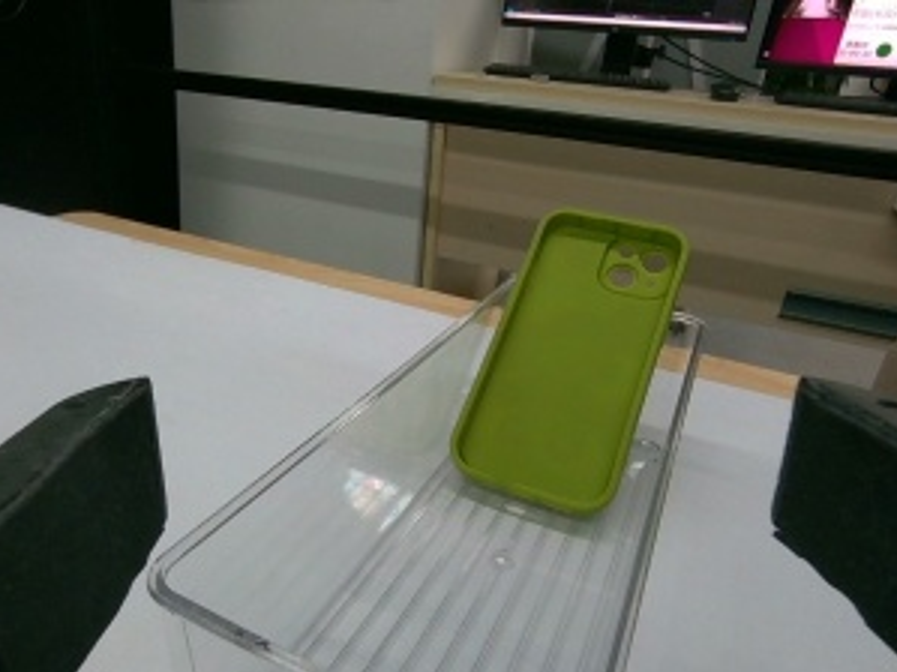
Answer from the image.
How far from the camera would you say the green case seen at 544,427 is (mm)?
It's about 296mm away.
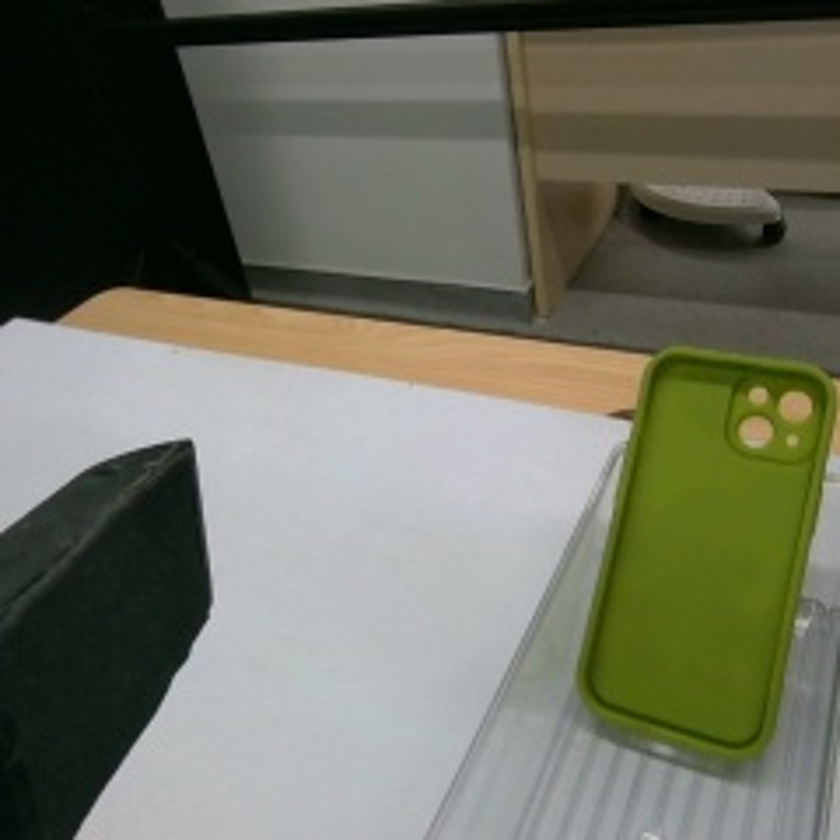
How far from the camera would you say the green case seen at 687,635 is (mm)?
It's about 295mm away.
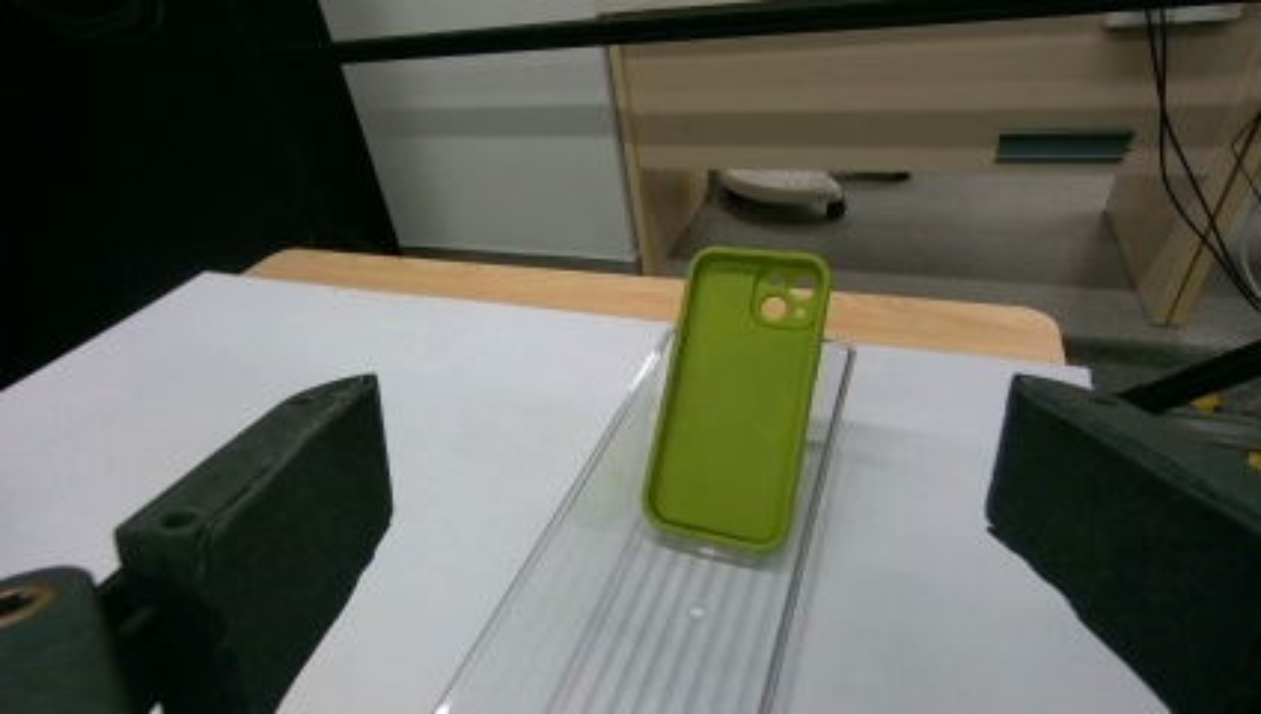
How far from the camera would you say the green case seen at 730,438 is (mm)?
It's about 331mm away.
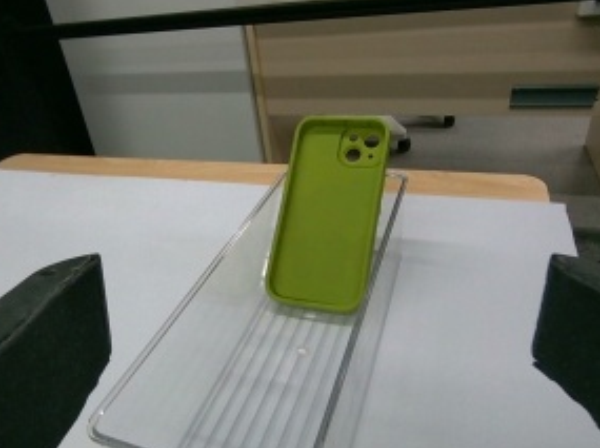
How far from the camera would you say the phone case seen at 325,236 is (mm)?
It's about 345mm away.
